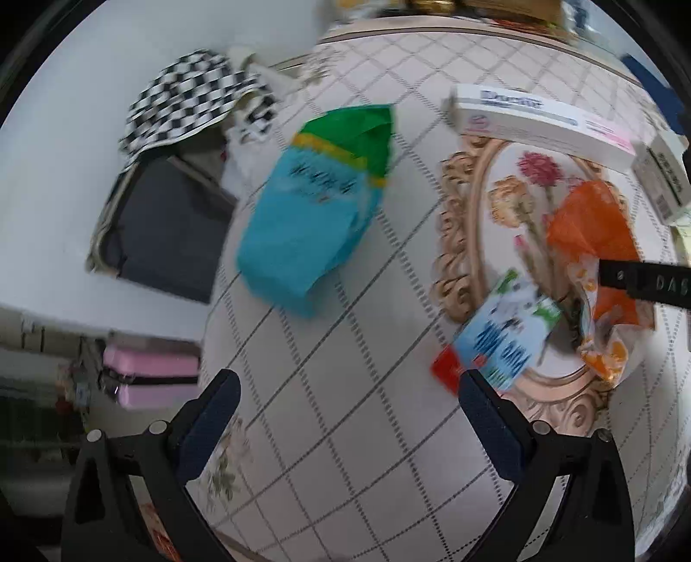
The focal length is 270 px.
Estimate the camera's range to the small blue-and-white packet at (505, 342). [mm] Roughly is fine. 121 mm.
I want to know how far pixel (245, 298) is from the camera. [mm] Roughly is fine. 215 mm.
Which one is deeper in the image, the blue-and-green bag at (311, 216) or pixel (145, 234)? Pixel (145, 234).
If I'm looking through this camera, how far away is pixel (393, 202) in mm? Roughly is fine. 189 mm.
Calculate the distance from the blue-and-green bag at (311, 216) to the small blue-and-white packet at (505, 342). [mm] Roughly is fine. 144 mm.
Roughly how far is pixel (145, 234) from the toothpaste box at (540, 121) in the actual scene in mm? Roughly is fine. 890 mm.
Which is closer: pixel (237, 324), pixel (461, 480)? Pixel (461, 480).
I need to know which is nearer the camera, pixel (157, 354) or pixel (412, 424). Pixel (412, 424).
